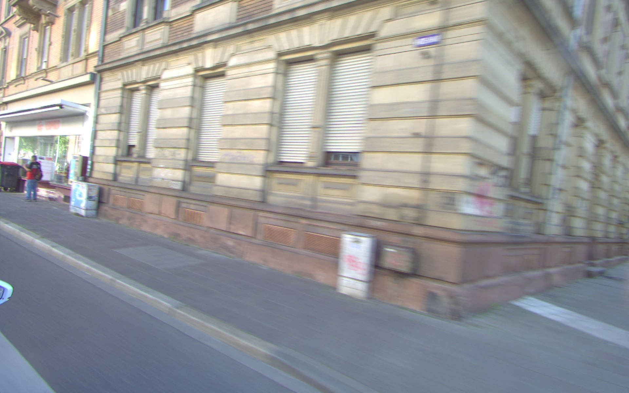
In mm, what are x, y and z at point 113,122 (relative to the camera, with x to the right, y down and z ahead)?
(-6503, -2542, 10384)

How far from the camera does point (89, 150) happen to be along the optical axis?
10984 mm

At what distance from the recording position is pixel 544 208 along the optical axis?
6.91m

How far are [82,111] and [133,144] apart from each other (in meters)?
2.75

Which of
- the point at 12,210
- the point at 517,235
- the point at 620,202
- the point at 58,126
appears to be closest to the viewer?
the point at 517,235

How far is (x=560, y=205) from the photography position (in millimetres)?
7524

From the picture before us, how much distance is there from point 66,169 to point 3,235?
7394mm

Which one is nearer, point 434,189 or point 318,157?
point 434,189

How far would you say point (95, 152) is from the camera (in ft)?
36.2

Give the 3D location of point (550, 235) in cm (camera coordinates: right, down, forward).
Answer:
(510, 65, 704)

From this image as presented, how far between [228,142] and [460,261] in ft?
17.3

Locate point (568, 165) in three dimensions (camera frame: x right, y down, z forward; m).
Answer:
(5.97, -0.90, 7.65)

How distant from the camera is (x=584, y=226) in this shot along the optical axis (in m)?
9.49

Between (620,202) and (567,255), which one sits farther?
(620,202)

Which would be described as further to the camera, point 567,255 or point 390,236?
point 567,255

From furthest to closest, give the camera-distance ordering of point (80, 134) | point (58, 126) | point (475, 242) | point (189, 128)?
point (58, 126)
point (80, 134)
point (189, 128)
point (475, 242)

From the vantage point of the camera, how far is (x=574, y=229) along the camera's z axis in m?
8.60

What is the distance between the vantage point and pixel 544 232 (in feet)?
22.7

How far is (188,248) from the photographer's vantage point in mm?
7198

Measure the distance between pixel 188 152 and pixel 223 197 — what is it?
1.93 m

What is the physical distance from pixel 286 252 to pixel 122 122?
783cm

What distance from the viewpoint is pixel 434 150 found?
4736mm

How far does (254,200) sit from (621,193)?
16.7m
